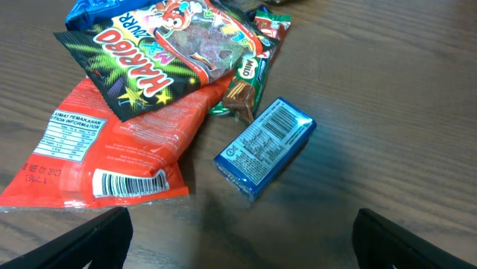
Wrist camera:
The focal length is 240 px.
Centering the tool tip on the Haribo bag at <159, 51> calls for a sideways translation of 67 millimetres to the left.
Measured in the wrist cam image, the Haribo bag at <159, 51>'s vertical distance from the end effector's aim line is 46 millimetres up.
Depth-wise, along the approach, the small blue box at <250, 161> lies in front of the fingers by 73 millimetres.
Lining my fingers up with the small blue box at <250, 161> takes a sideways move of 8 millimetres to the right.
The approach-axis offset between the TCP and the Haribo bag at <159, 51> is 141 millimetres.
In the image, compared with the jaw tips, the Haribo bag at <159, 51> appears higher.
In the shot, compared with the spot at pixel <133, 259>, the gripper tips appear higher.
